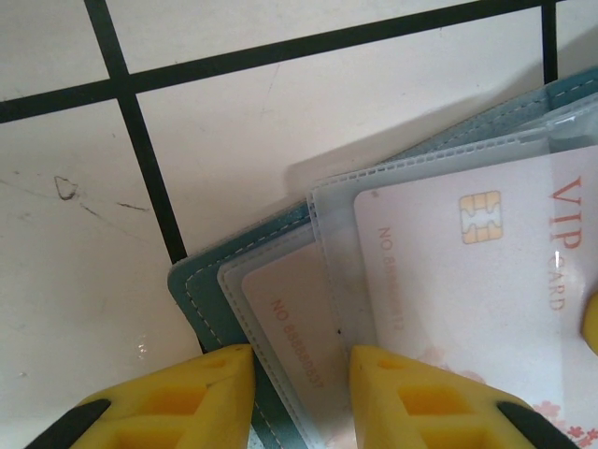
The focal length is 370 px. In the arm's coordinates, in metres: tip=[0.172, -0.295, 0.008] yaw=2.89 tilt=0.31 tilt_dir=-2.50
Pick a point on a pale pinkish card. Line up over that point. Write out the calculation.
Pale pinkish card: at (299, 323)
Spot straight below the gripper: (302, 361)
Error right in the picture ≈ -0.002 m
Error up in the picture ≈ 0.012 m
Picture right, in the arm's axes = (cos(yaw), sin(yaw)) = (cos(2.89), sin(2.89)) = (-0.969, 0.249)
Picture up, in the arm's axes = (-sin(yaw), cos(yaw)) = (-0.249, -0.969)
Move = error right * picture right + error up * picture up = -0.002 * (-0.969, 0.249) + 0.012 * (-0.249, -0.969) = (-0.001, -0.012) m
Goal = tip + move = (0.172, -0.295) + (-0.001, -0.012) = (0.171, -0.307) m
Distance to move = sqrt((-0.001)^2 + (-0.012)^2) = 0.012 m
Already lined up (within 0.02 m)? 0.012 < 0.02, so yes
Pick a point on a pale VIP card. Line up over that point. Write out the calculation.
Pale VIP card: at (486, 281)
Spot straight below the gripper: (302, 361)
Error right in the picture ≈ 0.041 m
Error up in the picture ≈ 0.023 m
Picture right, in the arm's axes = (cos(yaw), sin(yaw)) = (cos(2.89), sin(2.89)) = (-0.969, 0.249)
Picture up, in the arm's axes = (-sin(yaw), cos(yaw)) = (-0.249, -0.969)
Move = error right * picture right + error up * picture up = 0.041 * (-0.969, 0.249) + 0.023 * (-0.249, -0.969) = (-0.045, -0.012) m
Goal = tip + move = (0.172, -0.295) + (-0.045, -0.012) = (0.127, -0.307) m
Distance to move = sqrt((-0.045)^2 + (-0.012)^2) = 0.047 m
Already lined up (within 0.02 m)? 0.047 >= 0.02, so no
